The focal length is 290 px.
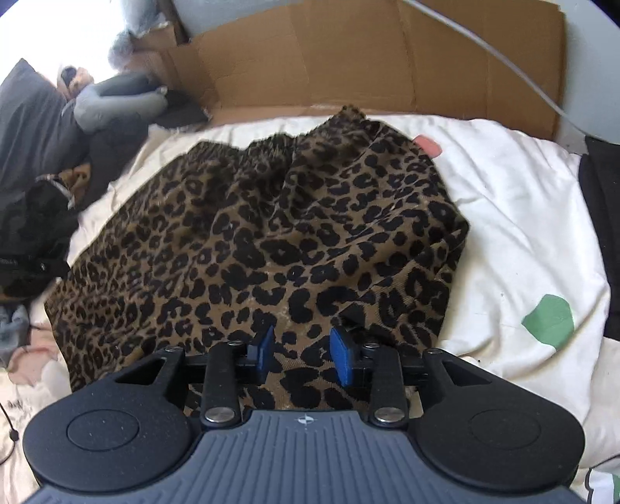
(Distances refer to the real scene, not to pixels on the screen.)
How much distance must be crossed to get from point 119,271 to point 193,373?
29.2 cm

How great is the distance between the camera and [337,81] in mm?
447

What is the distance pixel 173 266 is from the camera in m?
0.279

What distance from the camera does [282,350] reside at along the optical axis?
19.5 cm

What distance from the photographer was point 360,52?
1.234ft

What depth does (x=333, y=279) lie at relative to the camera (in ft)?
0.700

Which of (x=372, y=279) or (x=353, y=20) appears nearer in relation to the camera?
(x=372, y=279)

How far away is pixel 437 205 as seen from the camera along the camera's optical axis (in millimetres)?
219

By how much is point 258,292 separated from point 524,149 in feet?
1.122

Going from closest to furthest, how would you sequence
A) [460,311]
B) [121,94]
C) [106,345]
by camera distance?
[460,311]
[106,345]
[121,94]

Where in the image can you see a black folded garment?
[605, 233]

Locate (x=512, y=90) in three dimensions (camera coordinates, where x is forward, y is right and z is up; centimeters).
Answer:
(27.1, 27.9, 23.4)

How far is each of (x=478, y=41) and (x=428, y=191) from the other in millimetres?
247

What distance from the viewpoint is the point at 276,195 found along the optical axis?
1.039 feet

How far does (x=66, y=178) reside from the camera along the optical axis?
444 mm

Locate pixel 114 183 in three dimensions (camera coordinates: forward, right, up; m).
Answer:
(0.473, -0.388, 0.157)

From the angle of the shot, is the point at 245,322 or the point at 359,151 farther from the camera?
the point at 359,151

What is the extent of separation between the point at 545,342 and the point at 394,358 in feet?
0.528
